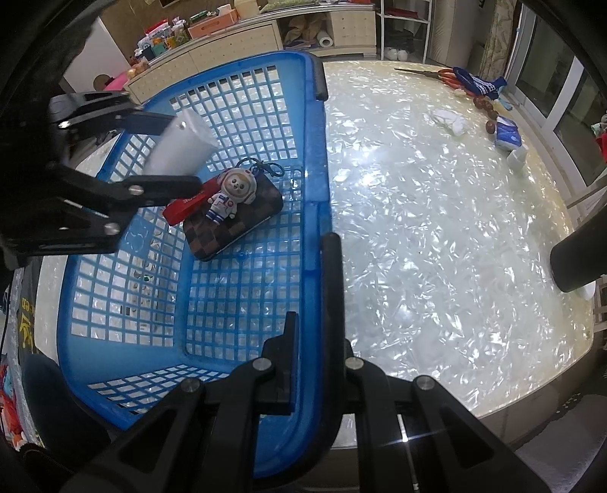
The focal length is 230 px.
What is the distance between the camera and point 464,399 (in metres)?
0.16

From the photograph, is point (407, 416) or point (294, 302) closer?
point (407, 416)

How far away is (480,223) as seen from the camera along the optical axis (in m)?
0.21

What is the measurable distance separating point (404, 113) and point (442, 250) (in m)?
0.22

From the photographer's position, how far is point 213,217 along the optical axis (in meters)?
0.20

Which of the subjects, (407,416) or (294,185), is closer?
(407,416)

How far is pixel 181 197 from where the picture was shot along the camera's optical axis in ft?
0.40

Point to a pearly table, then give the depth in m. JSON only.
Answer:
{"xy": [436, 227], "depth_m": 0.215}

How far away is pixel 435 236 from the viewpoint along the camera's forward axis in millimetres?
212

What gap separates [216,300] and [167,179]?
13.7 centimetres

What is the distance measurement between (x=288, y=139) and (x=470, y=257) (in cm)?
23.1

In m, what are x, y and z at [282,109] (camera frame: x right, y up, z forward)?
(-0.022, 0.145, 0.190)

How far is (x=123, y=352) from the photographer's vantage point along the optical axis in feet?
0.44

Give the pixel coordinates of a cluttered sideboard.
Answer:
(235, 38)

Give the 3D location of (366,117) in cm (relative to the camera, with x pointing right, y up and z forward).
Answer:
(8.6, 20.1, 27.8)

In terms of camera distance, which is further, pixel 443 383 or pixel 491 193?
pixel 491 193

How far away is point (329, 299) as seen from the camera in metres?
0.07

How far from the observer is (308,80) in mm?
111

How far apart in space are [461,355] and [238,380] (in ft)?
0.68
